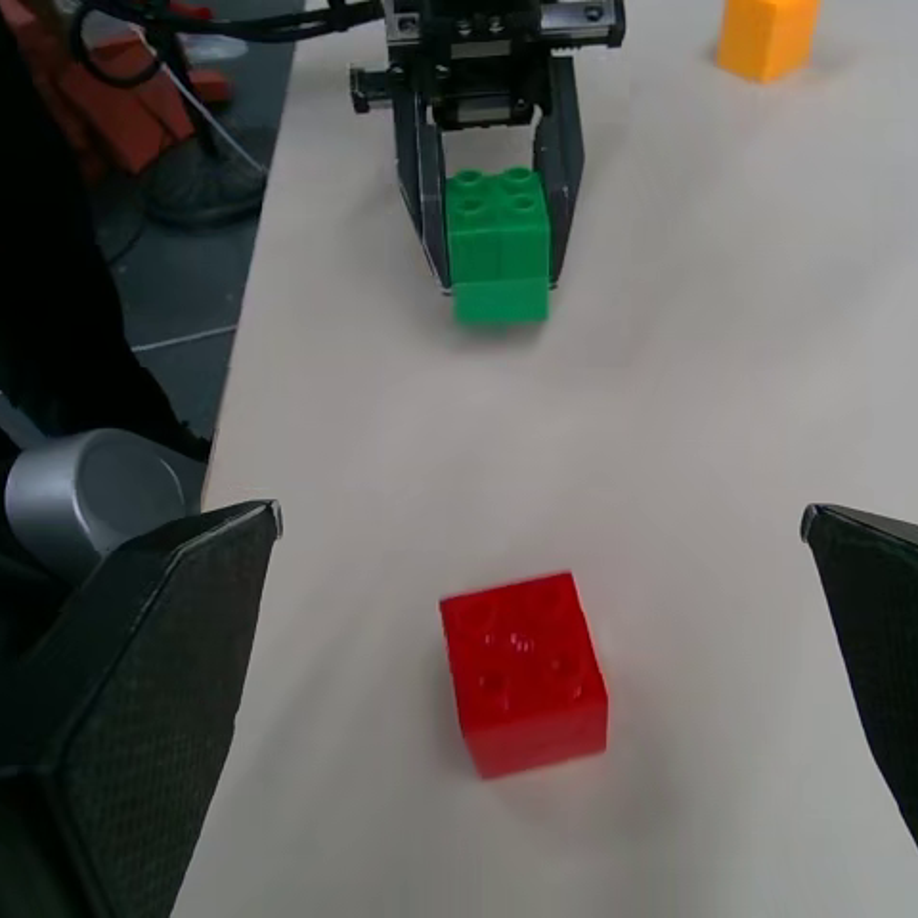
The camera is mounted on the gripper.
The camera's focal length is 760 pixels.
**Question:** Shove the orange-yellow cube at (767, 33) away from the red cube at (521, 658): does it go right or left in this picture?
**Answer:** right

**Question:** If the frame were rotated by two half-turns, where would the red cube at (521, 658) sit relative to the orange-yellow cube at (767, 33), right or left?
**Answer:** left

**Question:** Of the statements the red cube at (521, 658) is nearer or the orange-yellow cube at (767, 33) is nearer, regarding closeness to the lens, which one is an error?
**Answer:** the orange-yellow cube is nearer

